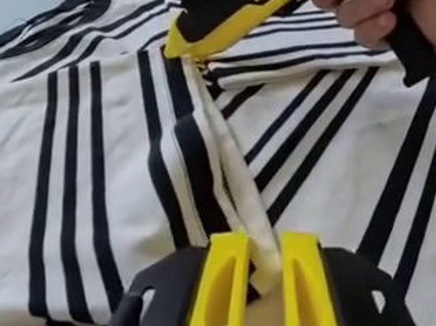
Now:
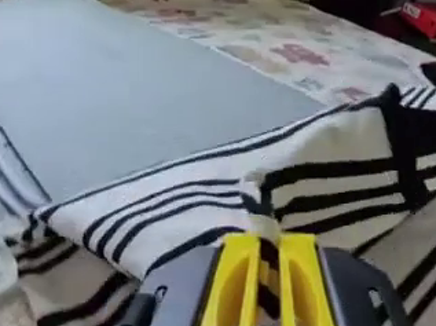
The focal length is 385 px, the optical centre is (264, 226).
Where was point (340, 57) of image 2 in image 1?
out of view
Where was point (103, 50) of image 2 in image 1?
out of view
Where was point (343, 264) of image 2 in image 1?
on the gripper
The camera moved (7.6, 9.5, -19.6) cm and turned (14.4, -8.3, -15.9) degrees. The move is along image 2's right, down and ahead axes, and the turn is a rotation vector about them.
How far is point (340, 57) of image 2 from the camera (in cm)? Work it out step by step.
Match in image 1: out of view, so can't triangulate
Estimated depth ≈ 96.3 cm
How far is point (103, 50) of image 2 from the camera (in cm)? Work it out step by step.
Match in image 1: out of view, so can't triangulate
Estimated depth ≈ 67.9 cm
